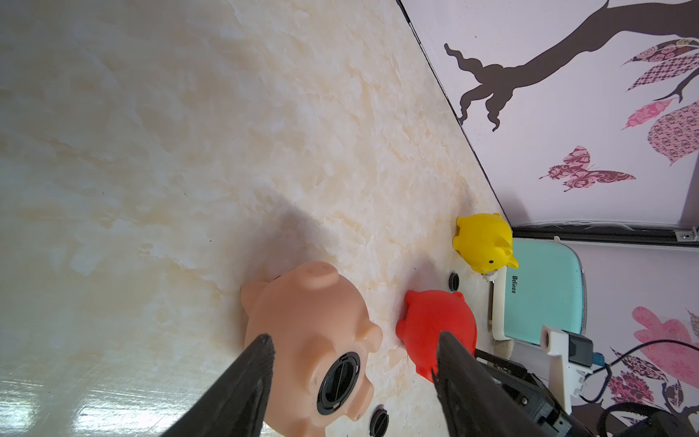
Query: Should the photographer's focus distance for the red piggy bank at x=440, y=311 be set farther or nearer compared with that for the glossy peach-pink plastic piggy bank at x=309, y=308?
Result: Farther
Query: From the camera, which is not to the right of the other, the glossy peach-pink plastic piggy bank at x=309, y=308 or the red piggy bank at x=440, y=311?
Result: The glossy peach-pink plastic piggy bank
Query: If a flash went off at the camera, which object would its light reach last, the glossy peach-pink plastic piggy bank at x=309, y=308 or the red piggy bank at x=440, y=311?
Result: The red piggy bank
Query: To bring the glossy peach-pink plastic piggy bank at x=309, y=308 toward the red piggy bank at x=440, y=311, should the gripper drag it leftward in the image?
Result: No
